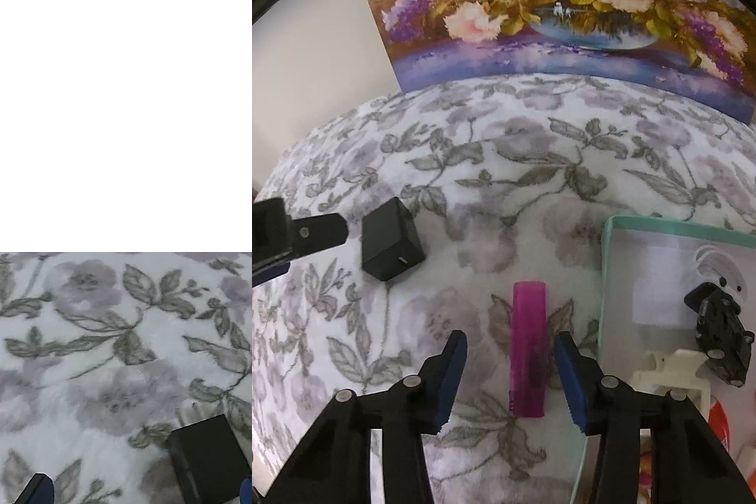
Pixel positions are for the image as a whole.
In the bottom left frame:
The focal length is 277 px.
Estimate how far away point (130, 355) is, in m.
0.200
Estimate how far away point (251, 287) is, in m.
0.242
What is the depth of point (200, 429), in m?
0.162
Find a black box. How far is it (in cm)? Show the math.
Position in the image: (209, 468)
Edge pixels: (188, 425), (226, 503)
Apparent size = √((226 - 188)² + (503 - 425)²) = 87 px
Real size ≈ 5.0 cm
Distance = focal length × real size / apparent size = 277 × 5.0 / 87 = 15.9 cm
